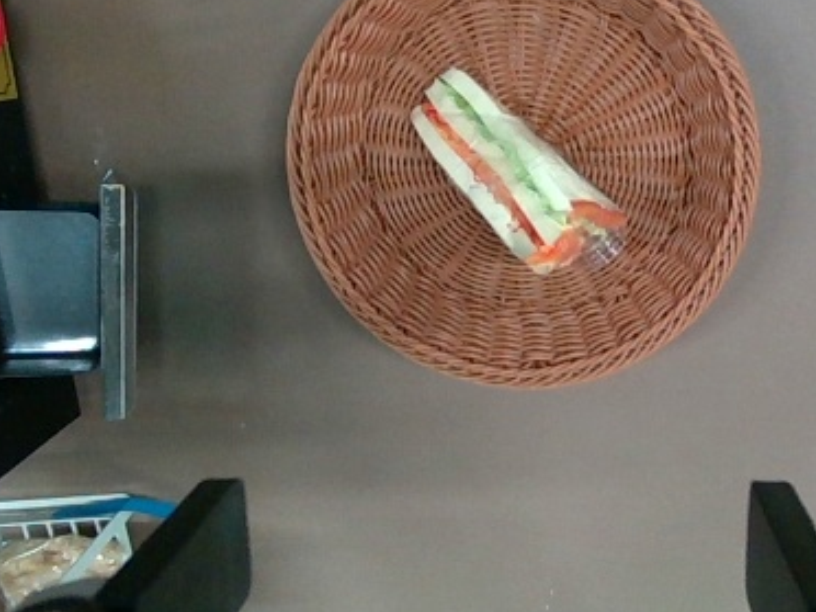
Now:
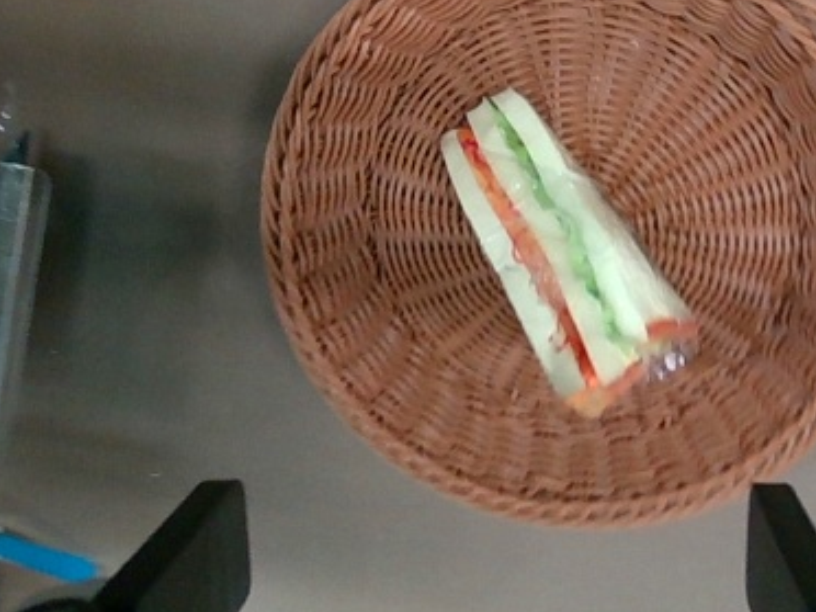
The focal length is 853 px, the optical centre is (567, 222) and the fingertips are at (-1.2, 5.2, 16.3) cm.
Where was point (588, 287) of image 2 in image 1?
[527, 185]
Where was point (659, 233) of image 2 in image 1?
[582, 153]
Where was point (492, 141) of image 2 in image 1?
[446, 106]
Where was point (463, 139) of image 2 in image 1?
[426, 110]
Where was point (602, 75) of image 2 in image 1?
[517, 45]
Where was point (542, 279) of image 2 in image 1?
[496, 188]
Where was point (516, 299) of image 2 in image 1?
[481, 205]
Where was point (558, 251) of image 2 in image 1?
[503, 166]
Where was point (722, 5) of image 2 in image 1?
out of view
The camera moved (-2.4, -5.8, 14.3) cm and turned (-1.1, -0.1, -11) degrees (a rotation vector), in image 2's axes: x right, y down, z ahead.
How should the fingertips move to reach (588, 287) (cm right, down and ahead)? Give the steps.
In image 1: (527, 185)
Lens distortion: small
Without the rotation = (527, 185) rotated by (1.1, 0.1, 11) degrees = (538, 162)
Shift in y = 162 − 287 = -125 px
Pixels from centre = 162 − 222 = -60 px
Depth = (focal length × move down − pixels from centre × move ahead) / shift = (853 × (-5.8) − (-60) × 14.3) / (-125) = (-4947.4 − (-858)) / (-125) = -4089.4 / (-125) = 32.7 cm
Right of the camera = (x − centre x) × depth / focal length = (588 − 567) × 32.7 / 853 = 0.8 cm
Down from the camera = (y − centre y) × depth / focal length = (287 − 222) × 32.7 / 853 = 2.5 cm
From the fingertips = (right, down, depth) − fingertips = (0.8, 2.5, 32.7) − (-1.2, 5.2, 16.3) = (2.0, -2.7, 16.4) cm
Would the fingertips close on that exact spot? no
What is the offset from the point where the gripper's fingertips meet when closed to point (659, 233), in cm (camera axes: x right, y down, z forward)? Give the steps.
In image 1: (582, 153)
Lens distortion: small
Without the rotation = (582, 153) rotated by (1.1, 0.1, 11) degrees = (598, 141)
Shift in y = 141 − 233 = -92 px
Pixels from centre = 141 − 222 = -81 px
Depth = (focal length × move down − pixels from centre × move ahead) / shift = (853 × (-5.8) − (-81) × 14.3) / (-92) = (-4947.4 − (-1158.3)) / (-92) = -3789.1 / (-92) = 41.2 cm
Right of the camera = (x − centre x) × depth / focal length = (659 − 567) × 41.2 / 853 = 4.4 cm
Down from the camera = (y − centre y) × depth / focal length = (233 − 222) × 41.2 / 853 = 0.5 cm
From the fingertips = (right, down, depth) − fingertips = (4.4, 0.5, 41.2) − (-1.2, 5.2, 16.3) = (5.6, -4.7, 24.9) cm
Would the fingertips close on that exact spot? no
